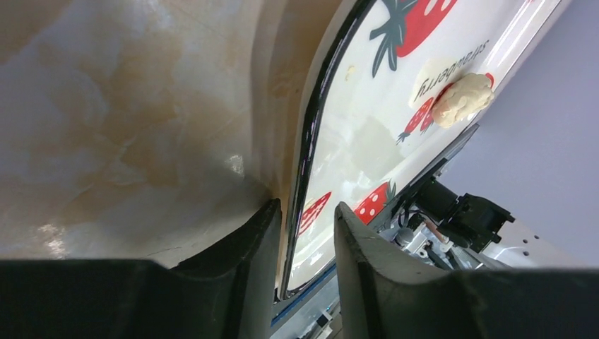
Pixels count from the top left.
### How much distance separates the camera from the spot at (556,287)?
1.3 inches

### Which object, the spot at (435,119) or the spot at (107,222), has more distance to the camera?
the spot at (435,119)

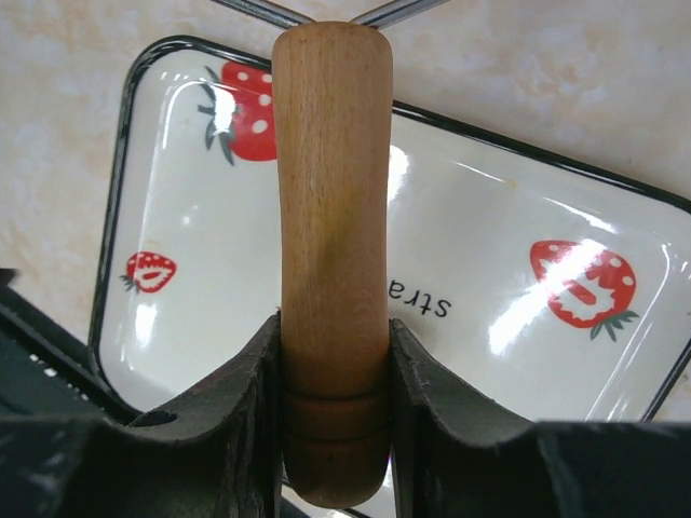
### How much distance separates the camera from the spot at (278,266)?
12.0 inches

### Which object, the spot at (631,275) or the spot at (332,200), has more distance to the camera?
the spot at (631,275)

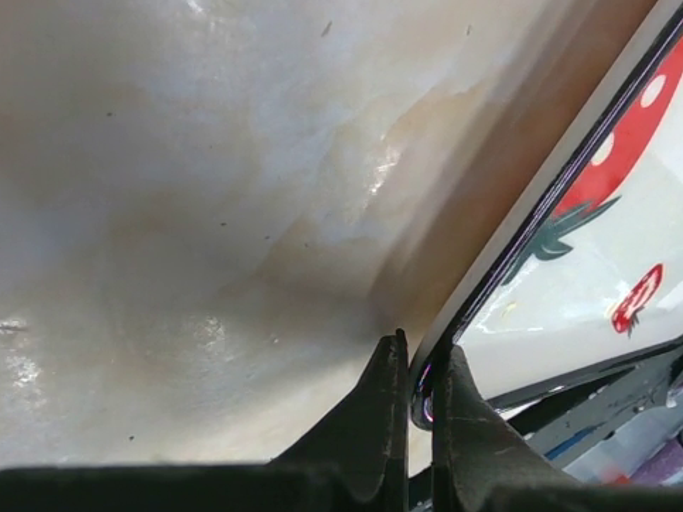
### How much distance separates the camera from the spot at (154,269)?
3.8 inches

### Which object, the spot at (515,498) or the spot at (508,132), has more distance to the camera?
the spot at (508,132)

